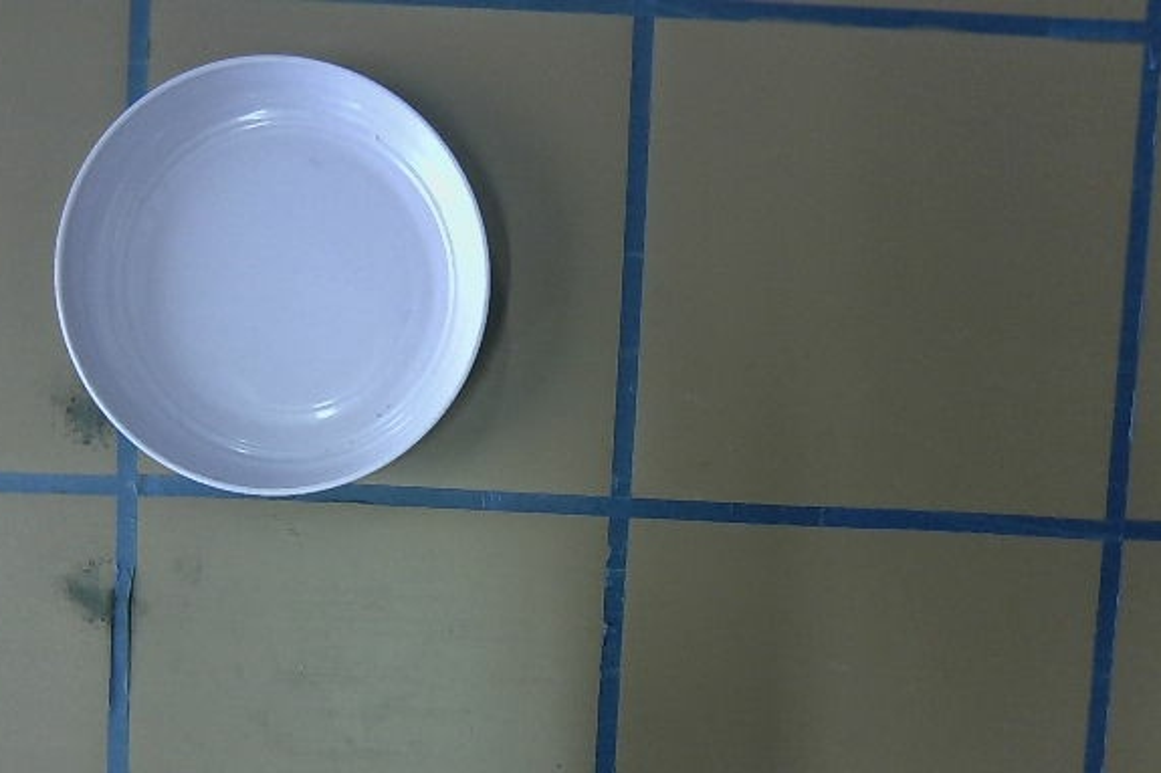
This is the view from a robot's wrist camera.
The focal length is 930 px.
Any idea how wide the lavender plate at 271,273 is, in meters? 0.199
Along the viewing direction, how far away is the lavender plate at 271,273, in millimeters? 447
